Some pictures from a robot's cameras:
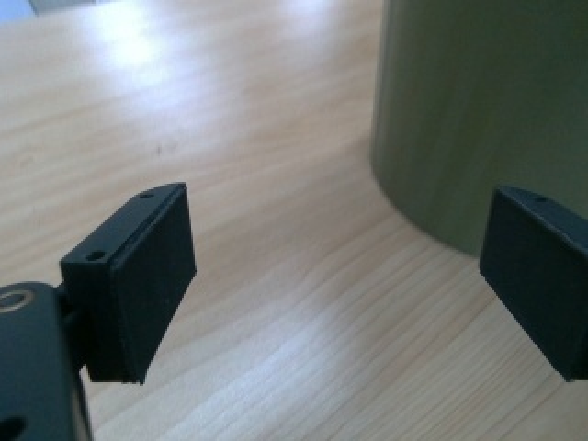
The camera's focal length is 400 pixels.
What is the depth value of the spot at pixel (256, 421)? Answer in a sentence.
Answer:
The estimated depth of the spot at pixel (256, 421) from the camera is 17.2 cm.
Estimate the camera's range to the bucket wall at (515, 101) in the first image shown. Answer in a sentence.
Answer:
The bucket wall at (515, 101) in the first image shown lies at roughly 14.8 cm from the camera.
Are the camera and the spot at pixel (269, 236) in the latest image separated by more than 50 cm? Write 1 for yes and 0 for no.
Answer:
0
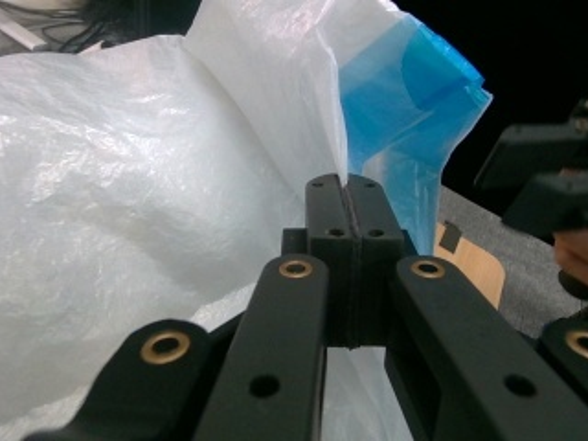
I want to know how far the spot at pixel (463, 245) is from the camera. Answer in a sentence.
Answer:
Along the camera's viewing axis, the spot at pixel (463, 245) is 47.7 cm out.
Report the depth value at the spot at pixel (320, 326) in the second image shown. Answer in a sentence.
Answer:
The picture puts the spot at pixel (320, 326) in the second image shown at a depth of 6.1 cm.
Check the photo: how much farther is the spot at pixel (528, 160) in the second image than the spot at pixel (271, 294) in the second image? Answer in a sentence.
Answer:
The spot at pixel (528, 160) in the second image is more remote from the camera than the spot at pixel (271, 294) in the second image by 9.0 cm.
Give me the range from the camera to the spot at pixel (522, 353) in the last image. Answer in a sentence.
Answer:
The z-distance from the camera to the spot at pixel (522, 353) in the last image is 5.3 cm.
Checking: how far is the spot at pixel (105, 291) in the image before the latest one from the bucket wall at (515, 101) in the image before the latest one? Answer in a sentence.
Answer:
A string stretched from the spot at pixel (105, 291) in the image before the latest one to the bucket wall at (515, 101) in the image before the latest one would measure 15.2 cm.
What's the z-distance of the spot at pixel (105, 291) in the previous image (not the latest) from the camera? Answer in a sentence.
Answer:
In camera coordinates, the spot at pixel (105, 291) in the previous image (not the latest) has a depth of 7.2 cm.
